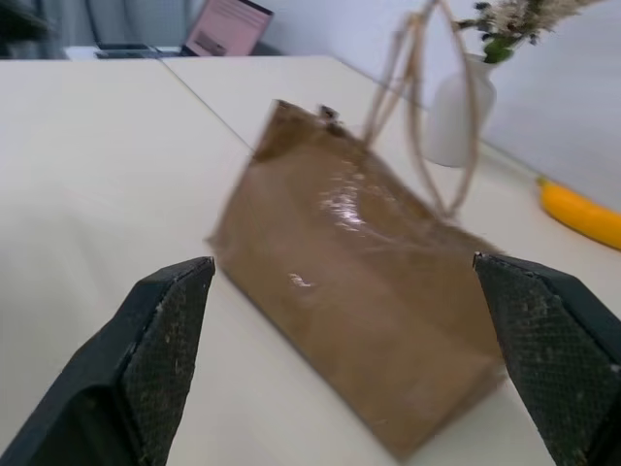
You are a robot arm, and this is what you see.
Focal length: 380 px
Could you estimate how much farther the spot at <340, 130> is from the camera than the spot at <175, 352>? In centimetres, please.
Answer:
18.9
I'd like to know the distance between the spot at <279, 367> and the spot at <368, 300>. In centimetres, please.
Answer:
8.2
Tell me the distance from the viewpoint to the spot at <305, 277>. In centimetres, please.
Answer:
25.5
Which is further into the scene, the spot at <179, 401> or the spot at <368, 300>?
Answer:
spot at <368, 300>
Depth estimate for the spot at <212, 235>, please. In centimetres, please.
Answer:
31.8
what is distance of the spot at <279, 367> to the camera
In centimetres, please.
Answer:
26.7
Work out how far the spot at <305, 277> is from the spot at <175, 352>. In centimetres, please.
Answer:
18.3
Taking depth into account, what's the distance between the spot at <212, 235> and the spot at <179, 401>? In centimetres, please.
Answer:
24.8
